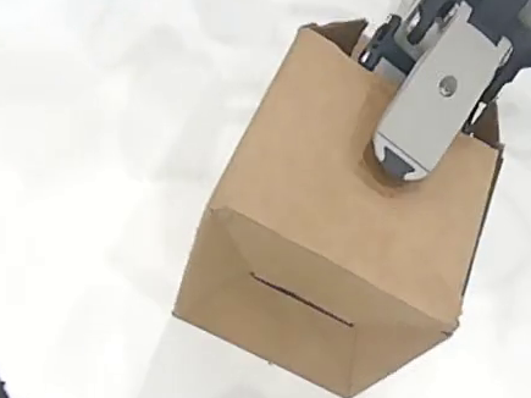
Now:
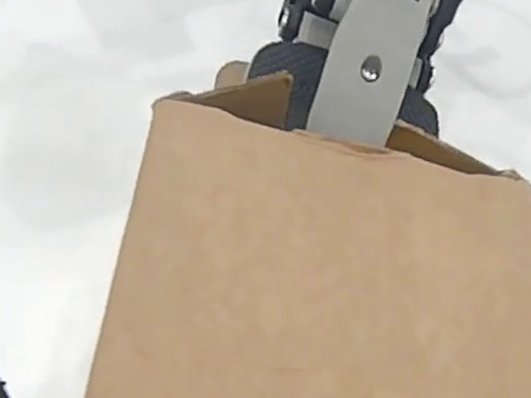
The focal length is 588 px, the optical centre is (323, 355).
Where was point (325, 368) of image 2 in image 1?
[386, 194]
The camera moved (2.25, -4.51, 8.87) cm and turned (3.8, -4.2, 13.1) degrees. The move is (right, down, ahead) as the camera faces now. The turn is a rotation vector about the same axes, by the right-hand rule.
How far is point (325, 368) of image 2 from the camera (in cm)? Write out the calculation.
Match in image 1: (386, 194)
Lens distortion: small
With the camera's turn undone = (386, 194) rotated by (-3.8, 4.2, -13.1) degrees = (395, 219)
Shift in y = 219 - 368 = -149 px
Pixels from centre = 219 - 355 = -136 px
Depth = (focal length * move down - pixels from centre * move ahead) / shift = (588 * (-4.51) - (-136) * 8.87) / (-149) = (-2651.88 - (-1206.32)) / (-149) = -1445.56 / (-149) = 9.7 cm
